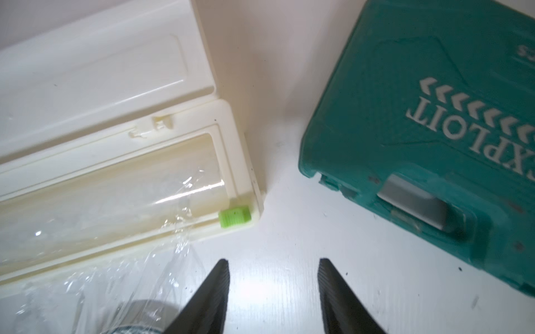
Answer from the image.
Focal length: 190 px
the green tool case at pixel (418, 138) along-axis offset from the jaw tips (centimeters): 9
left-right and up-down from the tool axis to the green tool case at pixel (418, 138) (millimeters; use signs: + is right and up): [122, 37]
